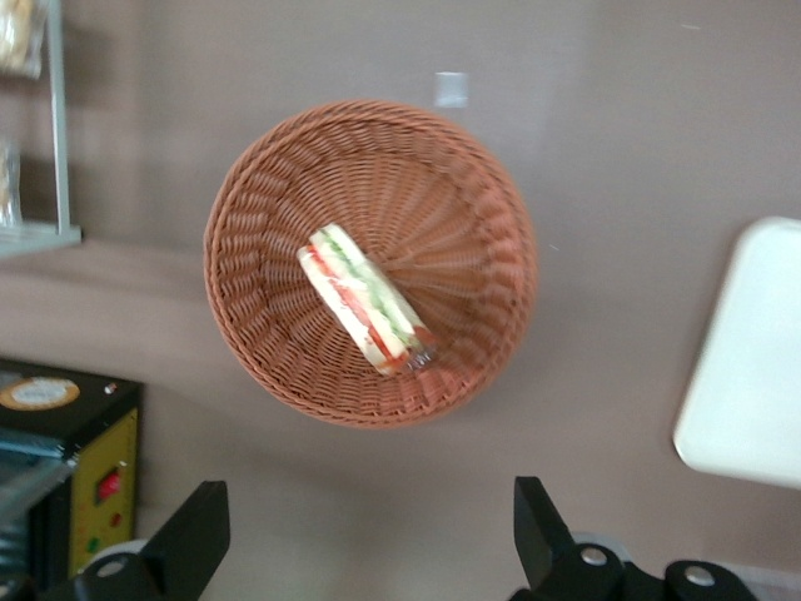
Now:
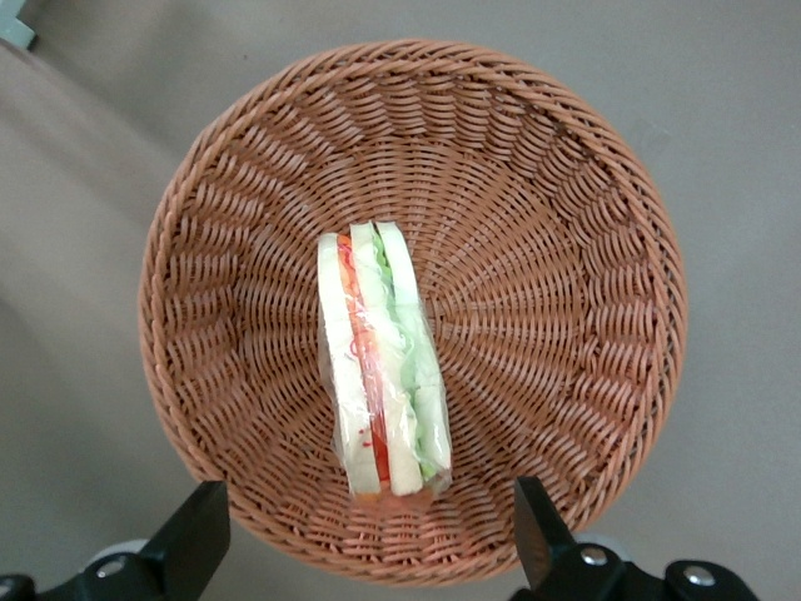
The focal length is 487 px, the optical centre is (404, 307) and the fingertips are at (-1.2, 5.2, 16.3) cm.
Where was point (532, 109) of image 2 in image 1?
[414, 130]
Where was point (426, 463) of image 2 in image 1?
[402, 336]
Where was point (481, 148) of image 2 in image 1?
[394, 151]
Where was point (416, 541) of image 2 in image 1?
[444, 386]
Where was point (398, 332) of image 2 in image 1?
[361, 282]
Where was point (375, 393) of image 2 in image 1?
[363, 318]
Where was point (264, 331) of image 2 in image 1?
[286, 294]
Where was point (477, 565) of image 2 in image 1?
[480, 379]
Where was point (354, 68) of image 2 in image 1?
[302, 128]
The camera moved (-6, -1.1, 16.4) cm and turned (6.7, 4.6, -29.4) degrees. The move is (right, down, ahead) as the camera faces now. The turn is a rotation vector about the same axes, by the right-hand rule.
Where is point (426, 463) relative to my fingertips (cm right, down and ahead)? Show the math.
Match in image 1: (402, 336)
Lens distortion: small
Without the rotation = (402, 336) rotated by (-6.7, -4.6, 29.4) degrees = (335, 377)
Shift in x = 335 - 426 = -91 px
Pixels from centre = 335 - 404 = -69 px
Depth = (focal length * move right - pixels from centre * move ahead) / shift = (487 * (-6) - (-69) * 16.4) / (-91) = (-2922 - (-1131.6)) / (-91) = -1790.4 / (-91) = 19.7 cm
Right of the camera = (x - centre x) * depth / focal length = (426 - 404) * 19.7 / 487 = 0.9 cm
Down from the camera = (y - centre y) * depth / focal length = (463 - 307) * 19.7 / 487 = 6.3 cm
From the fingertips = (right, down, depth) - fingertips = (0.9, 6.3, 19.7) - (-1.2, 5.2, 16.3) = (2.1, 1.1, 3.4) cm
Would the fingertips close on that exact spot? no
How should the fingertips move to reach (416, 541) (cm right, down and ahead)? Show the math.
Match in image 1: (444, 386)
Lens distortion: small
Without the rotation = (444, 386) rotated by (-6.7, -4.6, 29.4) degrees = (347, 443)
Shift in y = 443 - 541 = -98 px
Pixels from centre = 443 - 307 = 136 px
Depth = (focal length * move down - pixels from centre * move ahead) / shift = (487 * (-1.1) - 136 * 16.4) / (-98) = (-535.7 - 2230.4) / (-98) = -2766.1 / (-98) = 28.2 cm
Right of the camera = (x - centre x) * depth / focal length = (416 - 404) * 28.2 / 487 = 0.7 cm
Down from the camera = (y - centre y) * depth / focal length = (541 - 307) * 28.2 / 487 = 13.5 cm
From the fingertips = (right, down, depth) - fingertips = (0.7, 13.5, 28.2) - (-1.2, 5.2, 16.3) = (1.9, 8.3, 11.9) cm
Would the fingertips close on that exact spot? no
